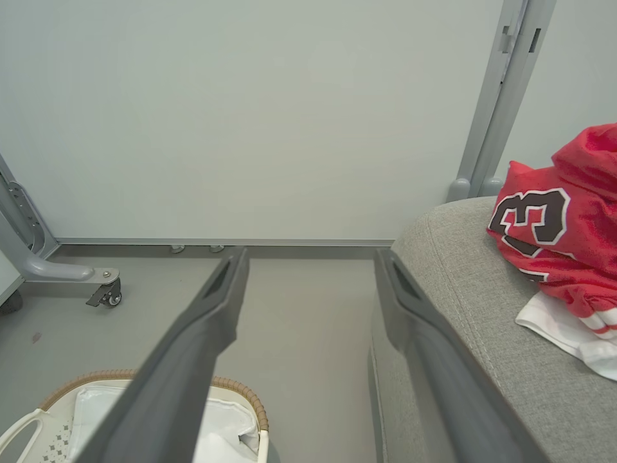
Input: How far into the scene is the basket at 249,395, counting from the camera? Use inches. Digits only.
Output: 15.1
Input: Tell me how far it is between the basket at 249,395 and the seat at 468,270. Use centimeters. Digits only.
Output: 29.0
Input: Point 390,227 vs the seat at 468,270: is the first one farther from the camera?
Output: Yes.
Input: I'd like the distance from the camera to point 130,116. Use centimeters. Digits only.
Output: 58.1
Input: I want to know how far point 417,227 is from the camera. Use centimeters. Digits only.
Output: 38.7
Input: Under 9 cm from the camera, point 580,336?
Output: No.
